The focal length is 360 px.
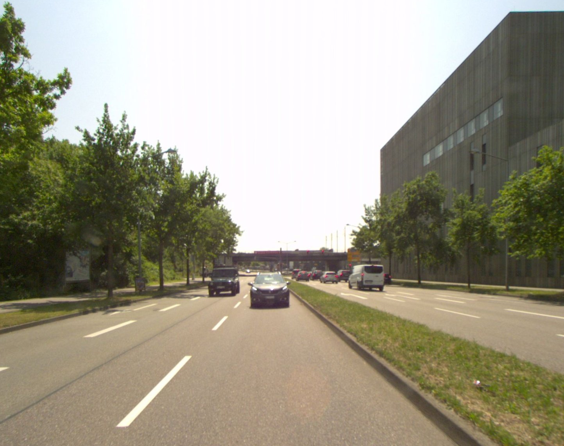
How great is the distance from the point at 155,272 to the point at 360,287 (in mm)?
32801

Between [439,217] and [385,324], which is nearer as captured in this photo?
[385,324]

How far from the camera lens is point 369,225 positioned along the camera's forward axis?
51.2m

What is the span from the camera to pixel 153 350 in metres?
7.41

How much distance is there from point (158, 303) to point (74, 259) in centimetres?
1342

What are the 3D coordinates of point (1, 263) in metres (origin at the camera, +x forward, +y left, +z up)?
(24.04, 19.66, -2.88)

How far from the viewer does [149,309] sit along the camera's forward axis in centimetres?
1612

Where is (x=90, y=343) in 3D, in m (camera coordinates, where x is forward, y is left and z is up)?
(8.31, 4.76, -2.98)

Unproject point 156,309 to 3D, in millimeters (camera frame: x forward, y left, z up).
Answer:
(16024, 5937, -4056)

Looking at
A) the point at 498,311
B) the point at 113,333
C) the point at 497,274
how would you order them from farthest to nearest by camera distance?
the point at 497,274, the point at 498,311, the point at 113,333

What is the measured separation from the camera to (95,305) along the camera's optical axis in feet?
55.6

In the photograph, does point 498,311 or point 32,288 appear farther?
point 32,288

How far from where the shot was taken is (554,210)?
19.9 meters

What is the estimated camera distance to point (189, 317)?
42.3 feet

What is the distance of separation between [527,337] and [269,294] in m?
9.94

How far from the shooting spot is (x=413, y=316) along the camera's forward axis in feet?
39.3

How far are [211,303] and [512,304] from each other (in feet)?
50.6

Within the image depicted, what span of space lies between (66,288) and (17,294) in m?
5.44

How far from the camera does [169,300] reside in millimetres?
21196

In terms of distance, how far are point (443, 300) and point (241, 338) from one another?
49.2 ft

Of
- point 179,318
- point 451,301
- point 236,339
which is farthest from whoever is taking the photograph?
point 451,301

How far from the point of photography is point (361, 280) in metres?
26.8

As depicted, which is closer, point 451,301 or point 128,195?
point 451,301
